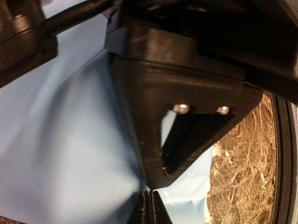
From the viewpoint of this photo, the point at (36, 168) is 8 cm away.
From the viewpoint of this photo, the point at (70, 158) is 9 cm away.
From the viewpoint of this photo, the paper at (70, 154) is 9 cm away.
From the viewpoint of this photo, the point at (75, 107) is 10 cm away.
